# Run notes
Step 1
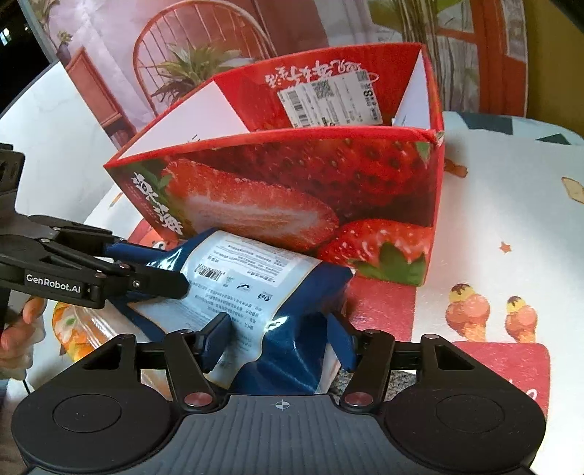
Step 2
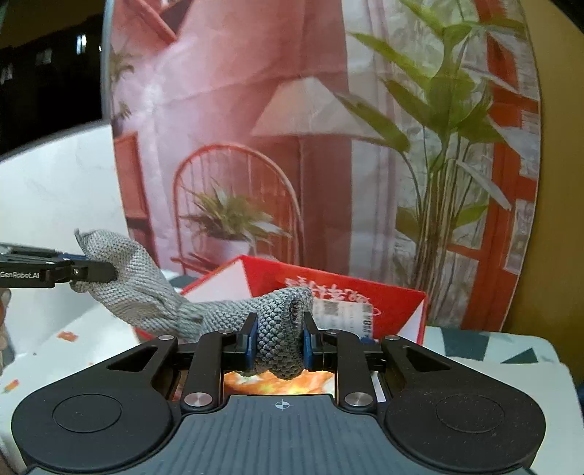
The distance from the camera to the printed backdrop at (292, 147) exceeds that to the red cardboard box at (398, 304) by 20.2 centimetres.
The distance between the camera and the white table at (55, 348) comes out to 40.1 centimetres.
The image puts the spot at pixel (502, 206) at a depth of 37.7 centimetres.
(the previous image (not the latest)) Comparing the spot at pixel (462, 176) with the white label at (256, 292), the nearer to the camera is the white label at (256, 292).
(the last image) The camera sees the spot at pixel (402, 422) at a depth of 4.6 centimetres.
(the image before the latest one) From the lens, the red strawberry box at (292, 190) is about 16.1 centimetres away.
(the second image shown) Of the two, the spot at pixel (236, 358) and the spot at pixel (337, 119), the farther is the spot at pixel (337, 119).
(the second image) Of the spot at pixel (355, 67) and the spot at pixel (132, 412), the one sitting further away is the spot at pixel (355, 67).
